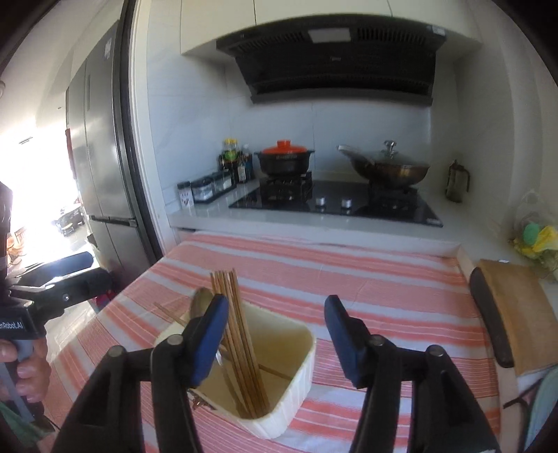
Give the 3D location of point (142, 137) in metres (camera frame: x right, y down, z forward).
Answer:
(-0.479, -0.370, 0.595)

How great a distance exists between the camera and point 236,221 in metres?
0.675

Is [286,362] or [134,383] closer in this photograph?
[134,383]

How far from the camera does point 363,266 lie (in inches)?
19.36

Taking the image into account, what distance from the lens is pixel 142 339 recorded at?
334 millimetres

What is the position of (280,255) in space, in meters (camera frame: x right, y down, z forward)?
(0.013, 0.039, 0.571)

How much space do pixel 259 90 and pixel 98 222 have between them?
126.4cm

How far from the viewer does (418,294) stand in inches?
14.95

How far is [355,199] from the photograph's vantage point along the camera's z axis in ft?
2.456

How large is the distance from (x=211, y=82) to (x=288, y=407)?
49.88 inches

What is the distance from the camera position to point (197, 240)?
0.677 meters

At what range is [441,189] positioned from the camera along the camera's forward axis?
0.831m

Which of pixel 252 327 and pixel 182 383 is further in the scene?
pixel 252 327

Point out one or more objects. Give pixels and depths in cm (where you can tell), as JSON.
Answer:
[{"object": "holder", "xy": [289, 415]}, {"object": "spoon", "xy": [201, 301], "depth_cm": 23.2}, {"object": "wooden cutting board", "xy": [516, 307]}, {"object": "chopsticks", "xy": [237, 321], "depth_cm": 24.6}]

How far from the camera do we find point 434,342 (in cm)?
26.9

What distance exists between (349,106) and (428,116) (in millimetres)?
408

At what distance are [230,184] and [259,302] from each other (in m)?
0.749

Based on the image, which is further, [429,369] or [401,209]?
[401,209]
